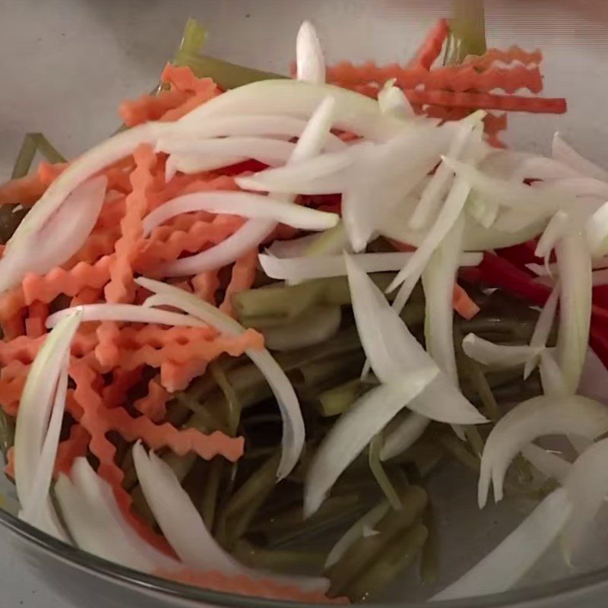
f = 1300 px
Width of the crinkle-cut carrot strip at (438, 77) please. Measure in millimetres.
6 mm

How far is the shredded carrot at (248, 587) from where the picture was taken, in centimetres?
29.6 cm

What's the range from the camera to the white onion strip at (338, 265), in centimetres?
31.8 cm

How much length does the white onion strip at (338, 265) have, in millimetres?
53 mm

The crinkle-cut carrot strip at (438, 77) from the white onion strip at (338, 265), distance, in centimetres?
8.2 cm

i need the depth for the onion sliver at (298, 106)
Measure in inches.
13.3 in

